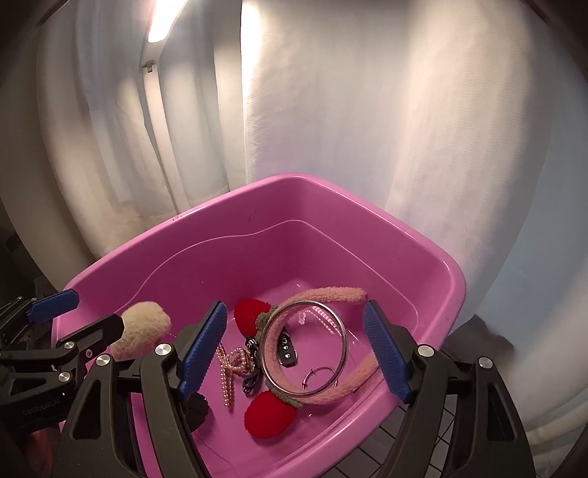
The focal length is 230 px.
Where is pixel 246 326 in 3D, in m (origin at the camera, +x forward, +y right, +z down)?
(0.294, -0.068, 0.104)

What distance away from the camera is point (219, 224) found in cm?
25.2

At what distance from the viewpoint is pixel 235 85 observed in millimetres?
299

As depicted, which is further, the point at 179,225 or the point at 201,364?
the point at 179,225

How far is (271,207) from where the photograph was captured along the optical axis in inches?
11.08

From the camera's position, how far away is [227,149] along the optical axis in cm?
39.6

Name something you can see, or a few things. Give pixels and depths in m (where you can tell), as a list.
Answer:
- pink tub (330, 205): 0.256 m
- pearl strand (229, 371)

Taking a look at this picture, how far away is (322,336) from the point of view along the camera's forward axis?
308mm

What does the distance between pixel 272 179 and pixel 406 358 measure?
0.795 feet

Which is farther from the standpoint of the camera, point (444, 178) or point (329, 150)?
point (329, 150)

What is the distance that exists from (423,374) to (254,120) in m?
0.264

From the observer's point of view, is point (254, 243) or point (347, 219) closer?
point (347, 219)

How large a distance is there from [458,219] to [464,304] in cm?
9.0

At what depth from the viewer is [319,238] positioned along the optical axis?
0.961 ft

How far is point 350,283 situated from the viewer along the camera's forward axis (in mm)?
278

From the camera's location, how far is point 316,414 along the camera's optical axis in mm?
229

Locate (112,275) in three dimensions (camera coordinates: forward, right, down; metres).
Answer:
(0.186, -0.199, 0.026)

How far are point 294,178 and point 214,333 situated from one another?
0.718 ft
